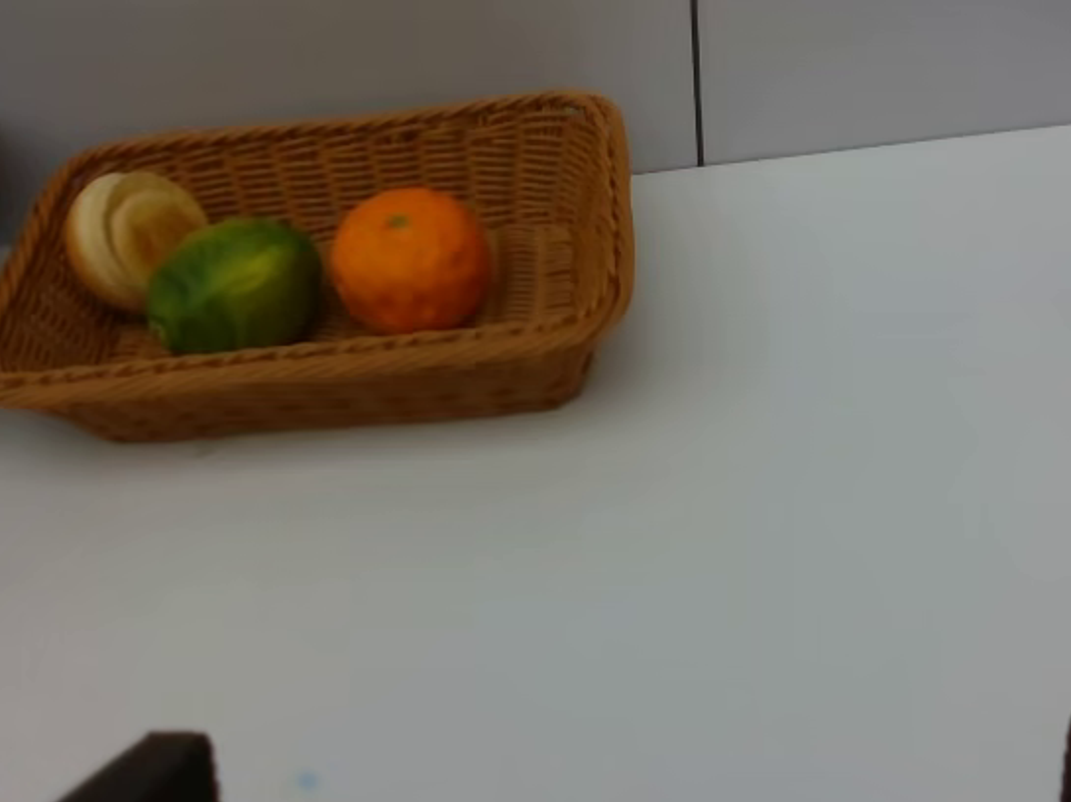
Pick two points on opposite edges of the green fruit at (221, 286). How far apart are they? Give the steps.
Actual size ~ 7.4 cm
Endpoints: (150, 286), (321, 286)
Size in pixels = 321 - 150 = 171 px
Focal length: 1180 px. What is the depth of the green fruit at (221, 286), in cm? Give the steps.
Distance = focal length * actual size / size in pixels = 1180 * 7.4 / 171 = 51.1 cm
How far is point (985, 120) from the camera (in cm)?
64.3
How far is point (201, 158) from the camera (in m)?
0.600
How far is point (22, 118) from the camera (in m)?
0.614
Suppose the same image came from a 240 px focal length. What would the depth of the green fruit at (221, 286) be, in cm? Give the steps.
Distance = focal length * actual size / size in pixels = 240 * 7.4 / 171 = 10.4 cm
